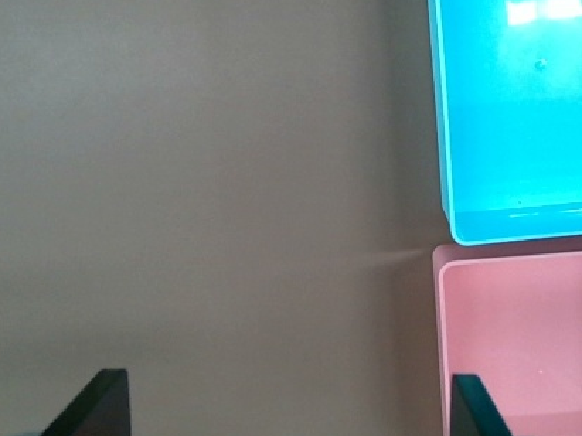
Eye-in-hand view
[request] Is the camera closer to pixel (506, 217) than to pixel (72, 382)? Write 1 for yes and 0 for no.
[reply] 1
[request] Is the camera closer to pixel (568, 7) than to pixel (51, 275)? Write 1 for yes and 0 for no.
[reply] 1
[request] Is the camera closer to pixel (150, 55) than to pixel (102, 404)? Write 1 for yes and 0 for no.
[reply] 0
[request] Distance from pixel (51, 275) to pixel (506, 217) in cm? Number only.
[reply] 50.3
[request] what depth is pixel (157, 262) at
[cm] Number only.
[reply] 62.5
[request] I'm wondering how far pixel (150, 55) is from pixel (568, 7). [cm] Number only.
[reply] 43.9
